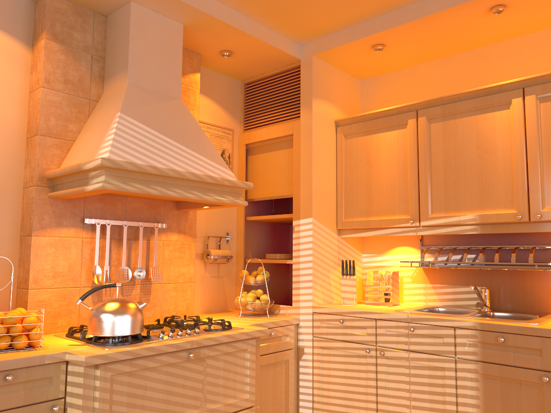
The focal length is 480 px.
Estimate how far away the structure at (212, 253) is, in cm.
328.6
